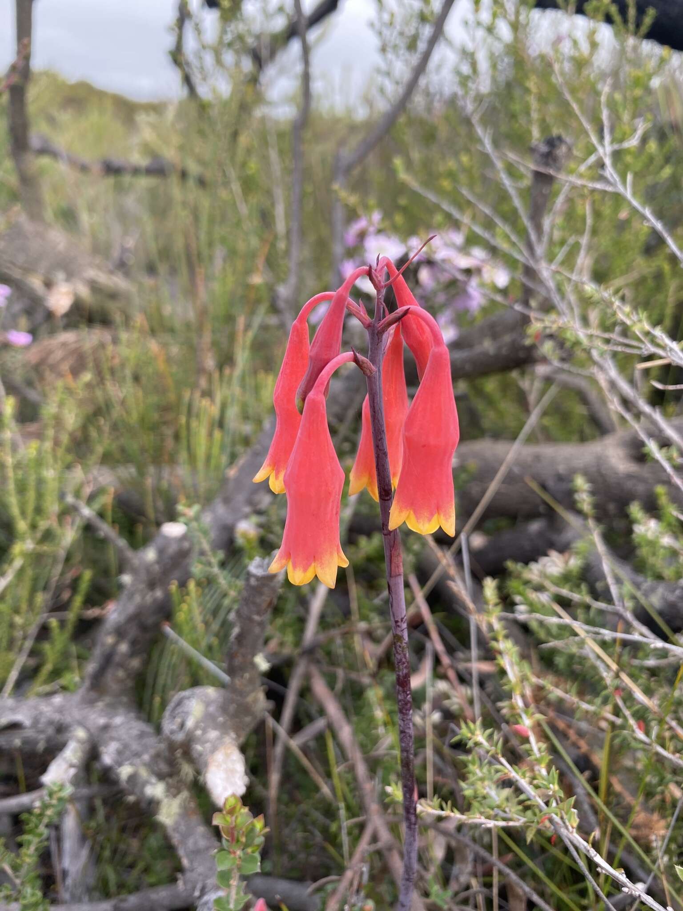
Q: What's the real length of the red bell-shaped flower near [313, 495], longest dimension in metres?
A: 0.050 m.
